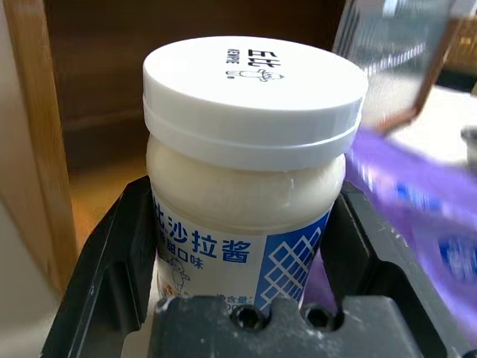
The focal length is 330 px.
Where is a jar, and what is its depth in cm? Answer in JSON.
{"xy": [252, 158], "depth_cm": 6.1}
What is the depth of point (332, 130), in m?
0.06
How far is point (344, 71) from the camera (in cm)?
7.7
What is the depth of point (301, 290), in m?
0.10
